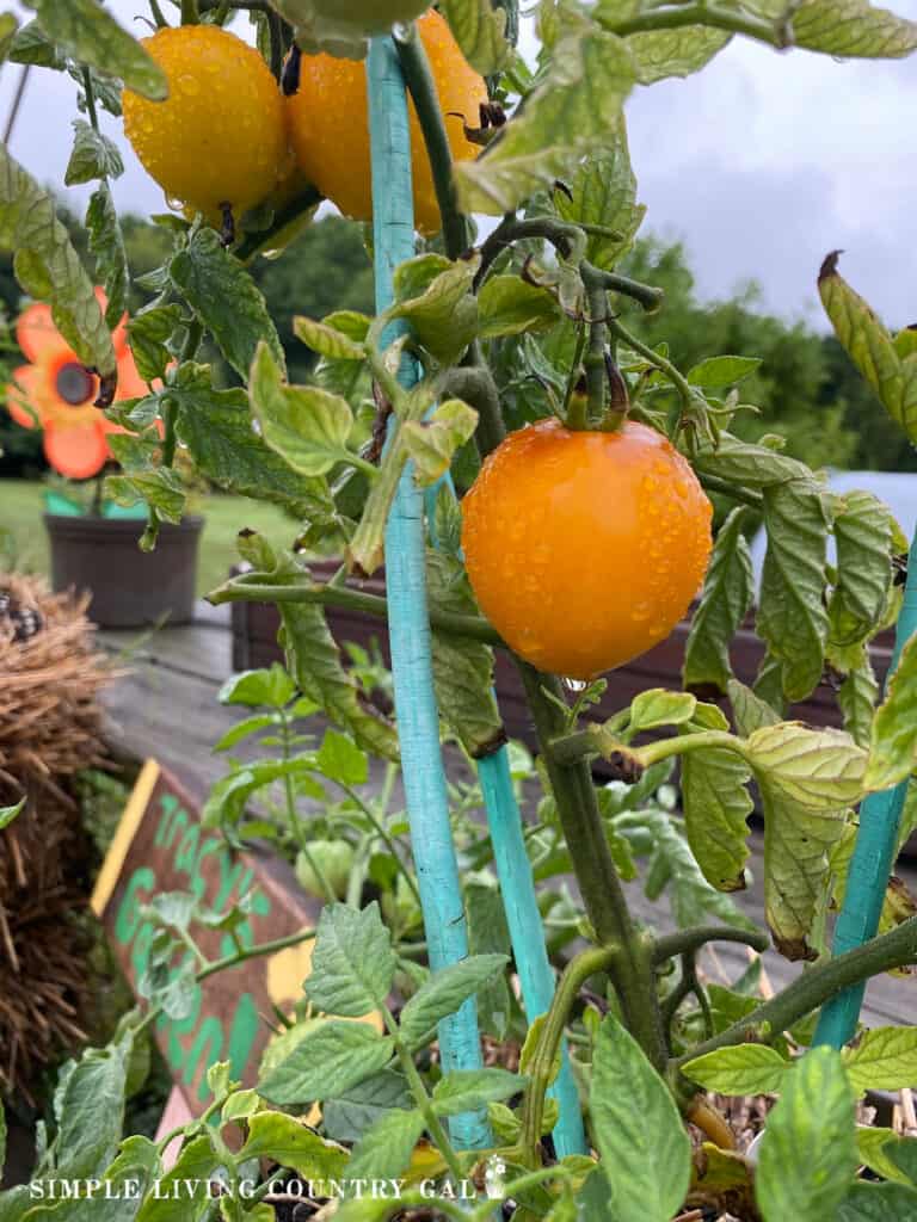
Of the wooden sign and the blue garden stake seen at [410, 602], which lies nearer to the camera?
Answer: the blue garden stake
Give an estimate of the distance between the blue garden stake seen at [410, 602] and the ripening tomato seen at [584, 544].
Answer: approx. 68 mm
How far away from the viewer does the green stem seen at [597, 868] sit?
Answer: approx. 491 mm
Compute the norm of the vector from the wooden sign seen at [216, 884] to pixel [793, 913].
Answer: approx. 527 mm
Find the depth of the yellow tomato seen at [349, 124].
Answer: approx. 456 mm
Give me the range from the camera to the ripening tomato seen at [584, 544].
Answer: approx. 407 mm
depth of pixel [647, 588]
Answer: approx. 416 mm
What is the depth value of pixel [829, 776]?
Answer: approx. 413 mm
